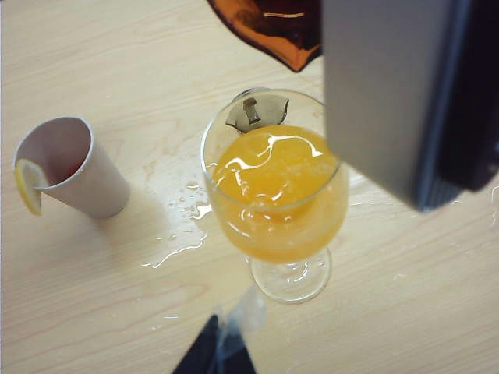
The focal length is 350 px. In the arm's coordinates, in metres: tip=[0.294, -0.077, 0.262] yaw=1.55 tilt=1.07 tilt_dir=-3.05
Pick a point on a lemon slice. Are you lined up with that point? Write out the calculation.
Lemon slice: at (30, 177)
Where the gripper would land if lowered vertically: below the picture
Offset right in the picture ≈ -0.200 m
Offset up in the picture ≈ 0.137 m
Picture right, in the arm's axes = (cos(yaw), sin(yaw)) = (cos(1.55), sin(1.55)) = (0.021, 1.000)
Picture up, in the arm's axes = (-sin(yaw), cos(yaw)) = (-1.000, 0.021)
Move = offset right · picture right + offset up · picture up = -0.200 · (0.021, 1.000) + 0.137 · (-1.000, 0.021) = (-0.141, -0.197) m
Target = tip + move = (0.294, -0.077) + (-0.141, -0.197) = (0.153, -0.274) m
Distance to move = √((-0.141)² + (-0.197)²) = 0.242 m
Lined up (within 0.02 m)? 0.242 ≥ 0.02, so no
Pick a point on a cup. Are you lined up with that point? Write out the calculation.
Cup: at (86, 181)
Where the gripper would land if lowered vertically: below the picture
Offset right in the picture ≈ -0.169 m
Offset up in the picture ≈ 0.148 m
Picture right, in the arm's axes = (cos(yaw), sin(yaw)) = (cos(1.55), sin(1.55)) = (0.021, 1.000)
Picture up, in the arm's axes = (-sin(yaw), cos(yaw)) = (-1.000, 0.021)
Move = offset right · picture right + offset up · picture up = -0.169 · (0.021, 1.000) + 0.148 · (-1.000, 0.021) = (-0.152, -0.166) m
Target = tip + move = (0.294, -0.077) + (-0.152, -0.166) = (0.142, -0.243) m
Distance to move = √((-0.152)² + (-0.166)²) = 0.225 m
Lined up (within 0.02 m)? 0.225 ≥ 0.02, so no
